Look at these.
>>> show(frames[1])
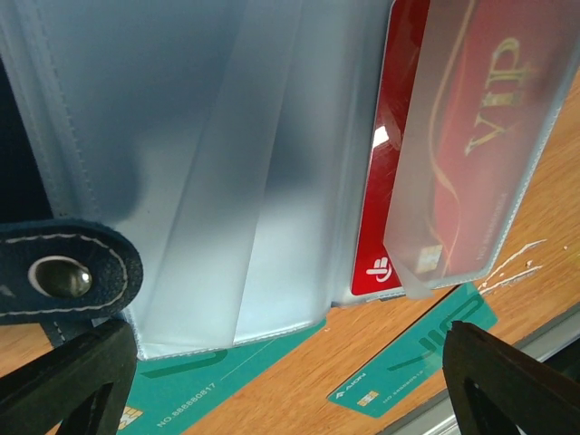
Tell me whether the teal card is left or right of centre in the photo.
right
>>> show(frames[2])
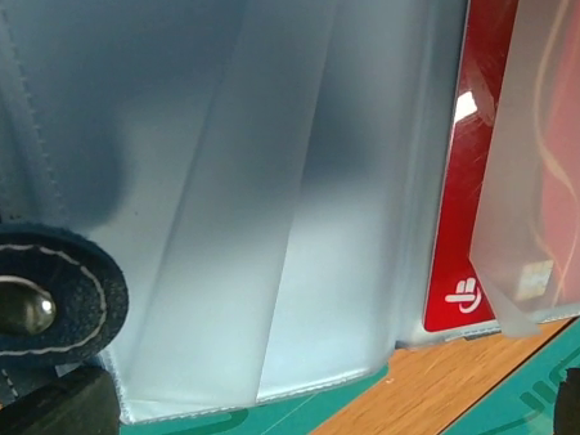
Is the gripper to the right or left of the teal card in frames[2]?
left
